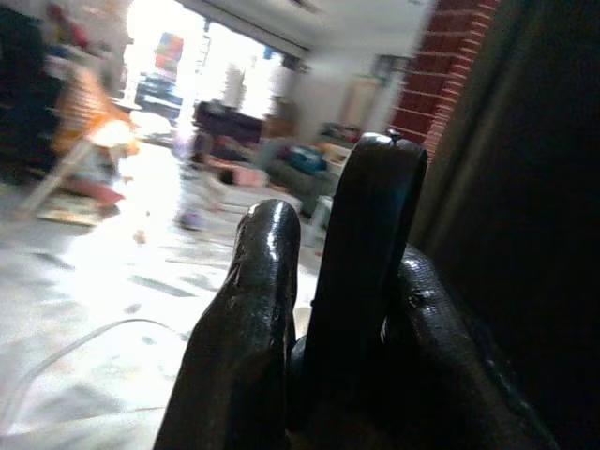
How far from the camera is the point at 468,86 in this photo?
0.894 m

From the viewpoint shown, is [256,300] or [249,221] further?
[249,221]

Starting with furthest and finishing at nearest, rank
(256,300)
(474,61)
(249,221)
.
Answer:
(474,61) → (249,221) → (256,300)

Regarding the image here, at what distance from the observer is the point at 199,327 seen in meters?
0.062

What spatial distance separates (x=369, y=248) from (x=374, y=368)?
2.2cm

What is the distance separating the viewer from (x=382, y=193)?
0.215 feet

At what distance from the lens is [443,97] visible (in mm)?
936

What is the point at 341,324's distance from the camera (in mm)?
69

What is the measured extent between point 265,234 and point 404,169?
28mm

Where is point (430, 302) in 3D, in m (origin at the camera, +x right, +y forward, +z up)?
(0.021, 0.062, -0.012)

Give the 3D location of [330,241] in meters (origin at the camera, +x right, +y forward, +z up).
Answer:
(0.005, 0.070, -0.003)

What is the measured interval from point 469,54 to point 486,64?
4.9 cm

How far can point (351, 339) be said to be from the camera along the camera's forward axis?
0.224 ft

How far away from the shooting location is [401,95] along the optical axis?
101.0 centimetres

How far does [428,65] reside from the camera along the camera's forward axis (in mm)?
965

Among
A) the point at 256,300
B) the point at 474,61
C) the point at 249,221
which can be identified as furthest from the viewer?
the point at 474,61

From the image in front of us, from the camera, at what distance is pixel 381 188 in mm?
66

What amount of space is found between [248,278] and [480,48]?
3.315 ft

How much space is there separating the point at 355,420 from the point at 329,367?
11 millimetres

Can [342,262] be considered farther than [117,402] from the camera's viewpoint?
No

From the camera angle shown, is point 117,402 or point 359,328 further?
point 117,402

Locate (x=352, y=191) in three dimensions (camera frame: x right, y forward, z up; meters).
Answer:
(0.009, 0.067, 0.006)

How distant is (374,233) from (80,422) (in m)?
1.242
